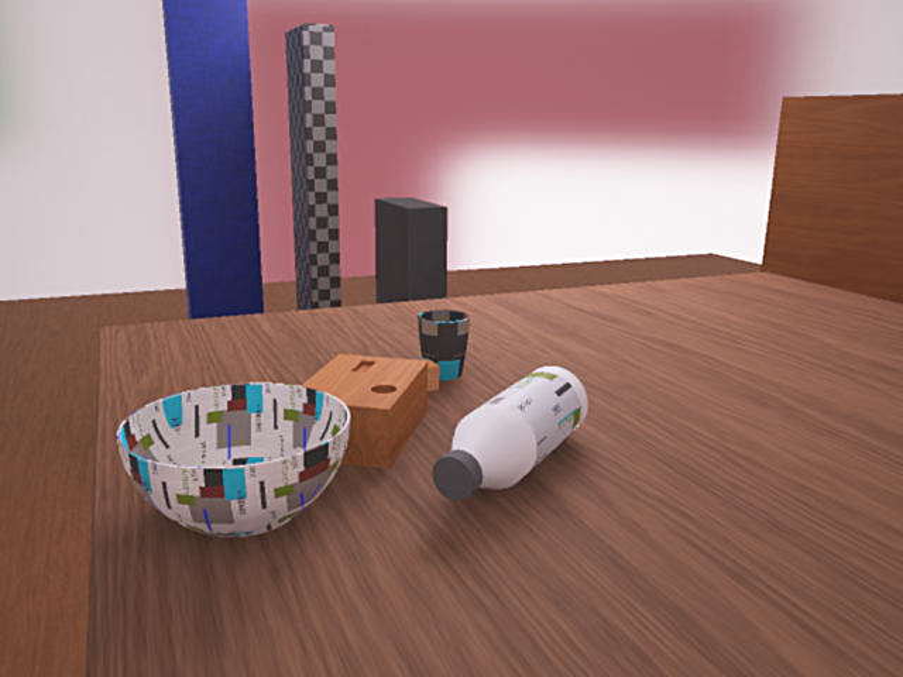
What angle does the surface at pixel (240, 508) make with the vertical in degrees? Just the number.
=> 25
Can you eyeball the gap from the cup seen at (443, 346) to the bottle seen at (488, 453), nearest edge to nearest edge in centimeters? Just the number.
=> 12.5
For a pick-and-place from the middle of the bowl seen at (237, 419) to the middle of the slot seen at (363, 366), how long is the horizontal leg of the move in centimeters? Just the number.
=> 17.1
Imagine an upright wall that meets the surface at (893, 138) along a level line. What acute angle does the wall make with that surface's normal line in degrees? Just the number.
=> 90
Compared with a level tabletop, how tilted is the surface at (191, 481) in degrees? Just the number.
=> 84
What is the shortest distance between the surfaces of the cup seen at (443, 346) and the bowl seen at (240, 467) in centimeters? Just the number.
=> 21.4
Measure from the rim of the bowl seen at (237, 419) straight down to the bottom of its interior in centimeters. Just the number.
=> 5.6
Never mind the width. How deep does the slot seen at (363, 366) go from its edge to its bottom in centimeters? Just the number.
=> 0.5
